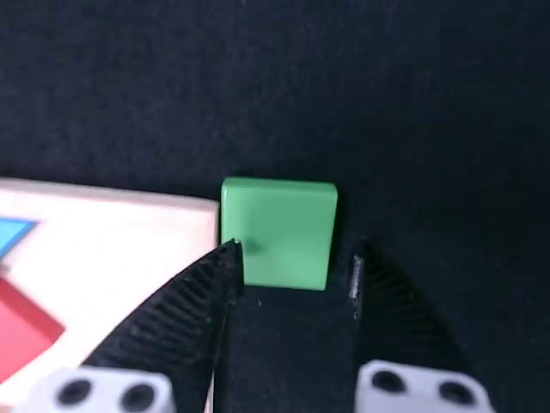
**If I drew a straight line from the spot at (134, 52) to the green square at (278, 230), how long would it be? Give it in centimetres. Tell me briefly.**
Around 6.8 cm.

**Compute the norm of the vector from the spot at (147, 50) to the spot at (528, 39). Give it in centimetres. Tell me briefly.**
Around 10.6 cm, point to point.

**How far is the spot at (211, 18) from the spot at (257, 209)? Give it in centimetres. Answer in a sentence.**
The distance is about 5.7 cm.

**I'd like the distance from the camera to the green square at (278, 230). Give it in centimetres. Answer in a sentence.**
It's roughly 12.7 cm from the lens.

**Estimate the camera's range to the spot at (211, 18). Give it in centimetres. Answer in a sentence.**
It's roughly 10.9 cm from the lens.

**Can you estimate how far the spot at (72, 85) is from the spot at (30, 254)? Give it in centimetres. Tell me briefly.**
Around 6.5 cm.

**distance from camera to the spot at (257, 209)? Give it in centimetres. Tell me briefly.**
Somewhere near 12.4 cm.

